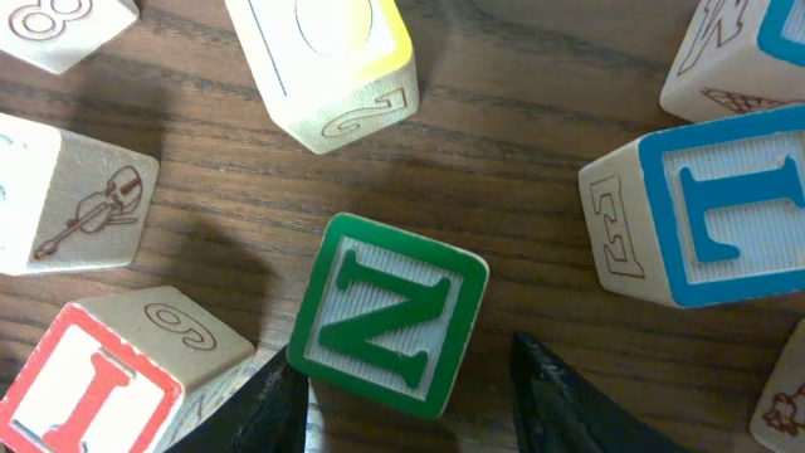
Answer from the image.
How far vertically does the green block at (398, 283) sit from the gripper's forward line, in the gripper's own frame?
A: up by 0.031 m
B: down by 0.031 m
A: up by 0.031 m
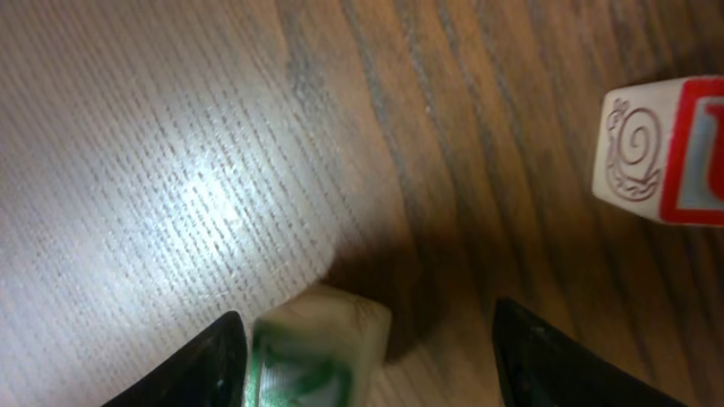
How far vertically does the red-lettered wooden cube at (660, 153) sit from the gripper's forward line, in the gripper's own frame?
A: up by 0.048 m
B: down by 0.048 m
A: up by 0.048 m
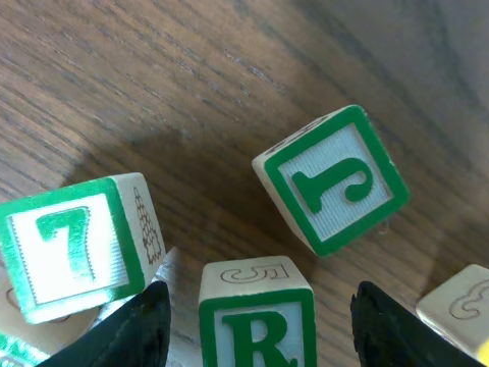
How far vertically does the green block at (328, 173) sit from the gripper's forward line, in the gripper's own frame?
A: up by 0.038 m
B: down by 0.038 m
A: up by 0.038 m
